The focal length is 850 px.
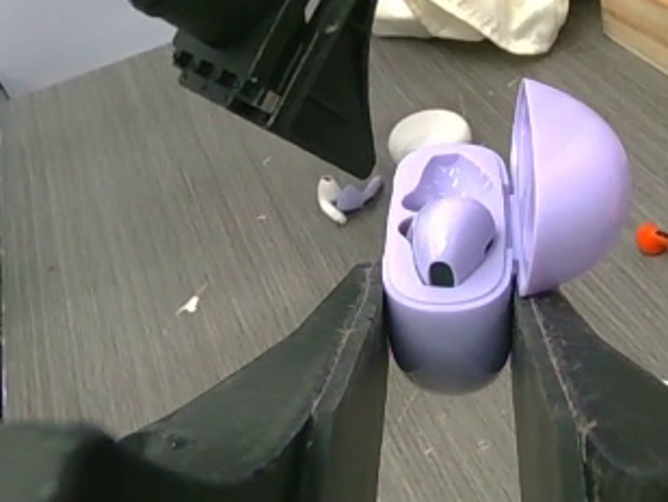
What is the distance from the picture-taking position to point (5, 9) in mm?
727

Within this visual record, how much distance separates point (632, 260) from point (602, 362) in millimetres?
324

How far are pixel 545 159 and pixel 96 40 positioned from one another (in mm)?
705

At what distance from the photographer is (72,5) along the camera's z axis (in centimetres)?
73.9

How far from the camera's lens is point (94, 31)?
75.7 cm

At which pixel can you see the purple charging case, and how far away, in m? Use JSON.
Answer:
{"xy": [457, 284], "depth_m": 0.126}

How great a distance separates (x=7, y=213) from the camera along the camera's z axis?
579mm

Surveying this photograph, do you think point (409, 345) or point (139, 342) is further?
point (139, 342)

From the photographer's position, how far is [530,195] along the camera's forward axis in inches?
4.72

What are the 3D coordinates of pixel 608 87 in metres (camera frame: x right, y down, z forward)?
(0.171, -0.102, 0.507)

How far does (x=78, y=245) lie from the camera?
53.3 cm

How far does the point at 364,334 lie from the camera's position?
114 millimetres

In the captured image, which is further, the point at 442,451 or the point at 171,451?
the point at 442,451

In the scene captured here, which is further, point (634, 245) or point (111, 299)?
point (111, 299)

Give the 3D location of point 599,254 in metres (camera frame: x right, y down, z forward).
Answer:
(0.040, 0.001, 0.123)

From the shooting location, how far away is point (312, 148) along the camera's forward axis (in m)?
0.411

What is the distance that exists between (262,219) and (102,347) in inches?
4.33

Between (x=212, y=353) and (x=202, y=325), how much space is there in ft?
0.073
